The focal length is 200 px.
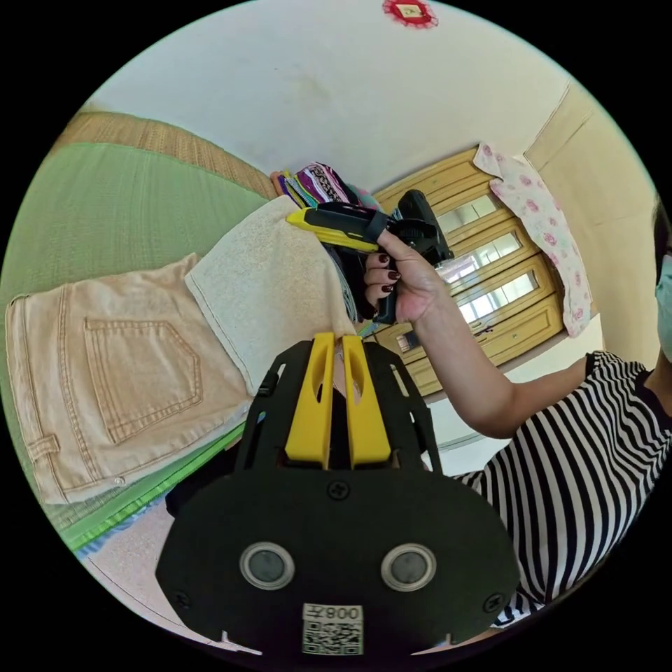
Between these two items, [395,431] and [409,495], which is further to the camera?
[395,431]

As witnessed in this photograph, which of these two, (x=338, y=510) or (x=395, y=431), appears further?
(x=395, y=431)

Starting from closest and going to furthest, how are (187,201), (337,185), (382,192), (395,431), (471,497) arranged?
(471,497) → (395,431) → (187,201) → (337,185) → (382,192)

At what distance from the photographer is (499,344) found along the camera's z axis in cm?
172.9

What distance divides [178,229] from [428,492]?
1.902 ft

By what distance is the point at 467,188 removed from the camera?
123.4cm

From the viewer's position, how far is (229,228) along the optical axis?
1.574ft

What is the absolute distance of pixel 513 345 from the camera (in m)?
1.67

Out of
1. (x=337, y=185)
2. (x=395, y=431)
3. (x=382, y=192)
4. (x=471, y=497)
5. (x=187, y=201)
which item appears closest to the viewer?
(x=471, y=497)

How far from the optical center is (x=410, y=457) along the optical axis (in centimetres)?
6.1

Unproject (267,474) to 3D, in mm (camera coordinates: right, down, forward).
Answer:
(-22, 40, 50)

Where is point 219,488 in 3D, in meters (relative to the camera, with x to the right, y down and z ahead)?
(-0.037, 0.045, 0.044)

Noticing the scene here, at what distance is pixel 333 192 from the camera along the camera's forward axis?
0.88 metres

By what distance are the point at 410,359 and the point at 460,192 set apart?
1766 mm

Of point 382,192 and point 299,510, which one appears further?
point 382,192

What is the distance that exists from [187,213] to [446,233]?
1961mm

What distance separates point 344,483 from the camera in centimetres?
4.9

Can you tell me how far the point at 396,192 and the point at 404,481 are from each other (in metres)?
2.13

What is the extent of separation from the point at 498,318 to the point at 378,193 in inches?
68.96

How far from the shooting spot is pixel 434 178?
1.32 meters

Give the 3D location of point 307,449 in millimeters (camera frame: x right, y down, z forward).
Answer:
(-12, 38, 65)

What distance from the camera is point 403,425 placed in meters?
0.07
